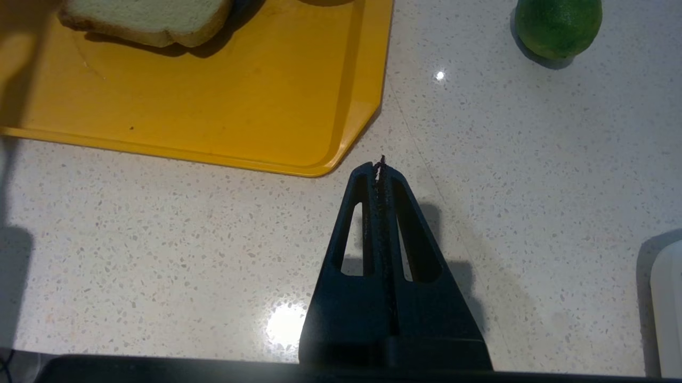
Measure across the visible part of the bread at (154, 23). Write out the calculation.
True size ≈ 13.9 cm
Edge pixels: (62, 23), (224, 23)
Size in the image = 224 - 62 = 162 px
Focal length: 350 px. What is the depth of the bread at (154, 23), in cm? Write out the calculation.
Depth = focal length · true size / size in the image = 350 · 13.9 / 162 = 30.0 cm
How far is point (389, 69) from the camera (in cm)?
32.9
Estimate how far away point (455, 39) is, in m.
0.33
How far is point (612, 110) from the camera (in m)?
0.31
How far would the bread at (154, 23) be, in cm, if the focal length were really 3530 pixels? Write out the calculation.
Depth = focal length · true size / size in the image = 3530 · 13.9 / 162 = 302.9 cm
